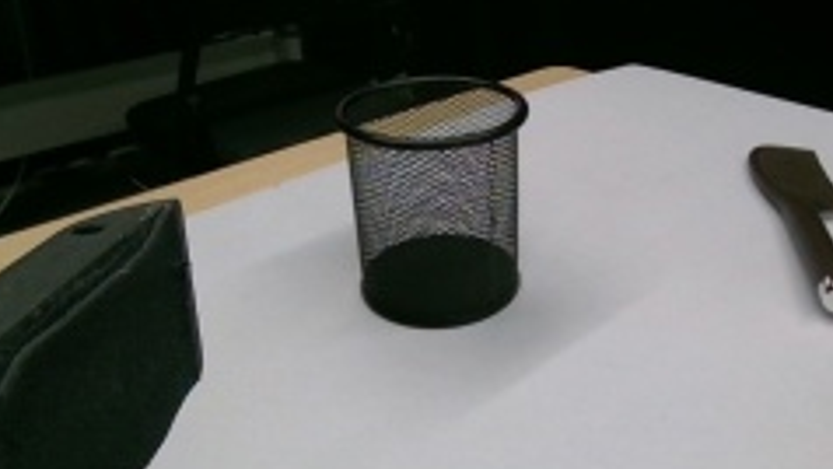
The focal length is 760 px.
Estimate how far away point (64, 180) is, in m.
2.00
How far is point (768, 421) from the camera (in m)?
0.31
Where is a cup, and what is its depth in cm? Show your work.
Pixel: (449, 260)
Edge pixels: (432, 78), (432, 327)
Size in the image = 327 - 78 = 249 px
Real size ≈ 12.7 cm
Depth = focal length · real size / size in the image = 760 · 12.7 / 249 = 38.8 cm
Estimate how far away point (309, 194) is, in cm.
50.0
